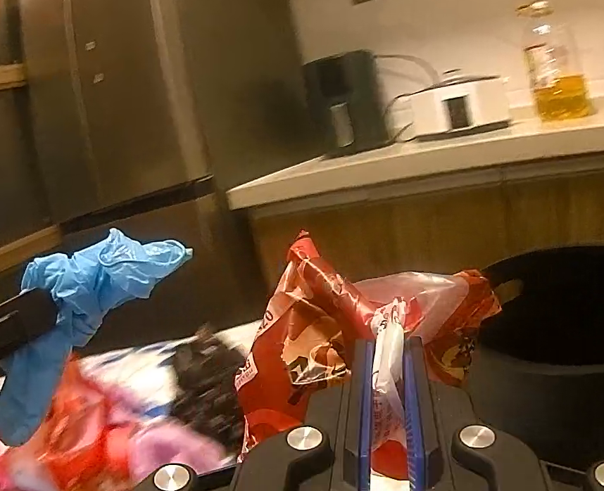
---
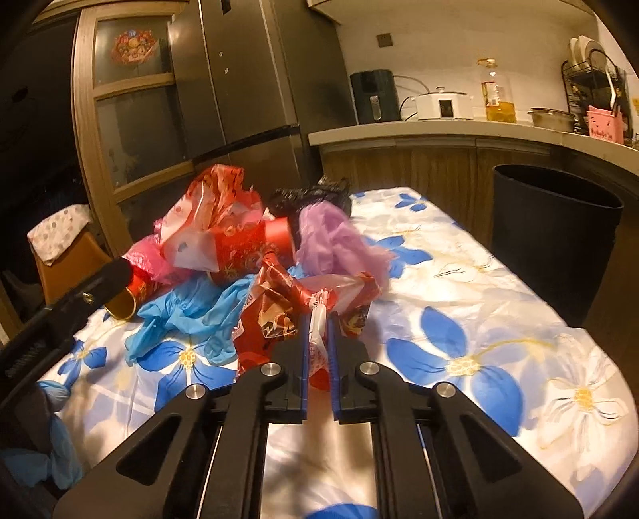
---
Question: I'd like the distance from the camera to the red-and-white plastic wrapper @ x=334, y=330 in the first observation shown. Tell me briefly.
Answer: Somewhere near 13.7 centimeters.

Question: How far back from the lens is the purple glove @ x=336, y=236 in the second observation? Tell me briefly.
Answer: The depth is 19.3 centimeters.

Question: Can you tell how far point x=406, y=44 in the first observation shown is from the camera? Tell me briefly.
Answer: Around 127.6 centimeters.

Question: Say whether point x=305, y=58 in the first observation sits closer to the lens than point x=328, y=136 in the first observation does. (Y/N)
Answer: N

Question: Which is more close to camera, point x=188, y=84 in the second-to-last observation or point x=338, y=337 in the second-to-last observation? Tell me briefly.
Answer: Point x=338, y=337 in the second-to-last observation is nearer the lens.

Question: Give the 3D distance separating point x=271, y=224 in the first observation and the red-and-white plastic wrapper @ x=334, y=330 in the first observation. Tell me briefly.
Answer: It's about 93.4 centimeters.

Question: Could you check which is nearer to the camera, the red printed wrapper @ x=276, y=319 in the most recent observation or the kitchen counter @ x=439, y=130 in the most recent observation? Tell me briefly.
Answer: The red printed wrapper, it seems.

